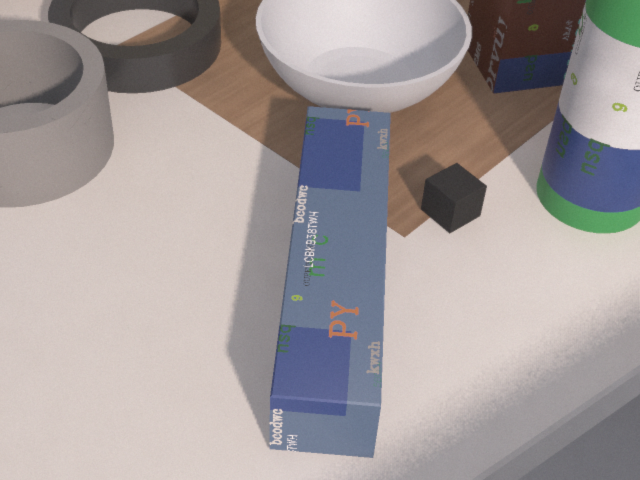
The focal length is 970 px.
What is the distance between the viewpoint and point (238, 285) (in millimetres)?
463

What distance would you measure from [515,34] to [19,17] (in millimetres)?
307

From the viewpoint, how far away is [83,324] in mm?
443

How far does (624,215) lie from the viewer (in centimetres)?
49.1

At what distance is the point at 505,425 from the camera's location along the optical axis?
414mm

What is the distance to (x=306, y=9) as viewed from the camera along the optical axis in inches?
23.11

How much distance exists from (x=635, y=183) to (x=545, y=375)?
11.1 cm

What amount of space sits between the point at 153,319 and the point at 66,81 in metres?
0.165

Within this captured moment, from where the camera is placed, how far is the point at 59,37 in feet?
1.695

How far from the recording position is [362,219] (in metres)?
0.443

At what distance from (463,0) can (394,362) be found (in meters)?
0.309

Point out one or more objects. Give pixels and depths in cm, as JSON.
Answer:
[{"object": "bowl", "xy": [364, 49], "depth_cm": 59.6}]

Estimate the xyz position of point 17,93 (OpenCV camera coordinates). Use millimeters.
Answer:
(-170, -82, 547)

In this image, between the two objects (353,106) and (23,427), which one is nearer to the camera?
(23,427)

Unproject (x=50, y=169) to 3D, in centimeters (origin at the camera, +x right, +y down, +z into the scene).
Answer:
(-13.4, -3.5, 48.5)

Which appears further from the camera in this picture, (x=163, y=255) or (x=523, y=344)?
(x=163, y=255)

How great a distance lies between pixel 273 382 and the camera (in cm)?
37.8

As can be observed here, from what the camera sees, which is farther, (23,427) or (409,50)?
(409,50)
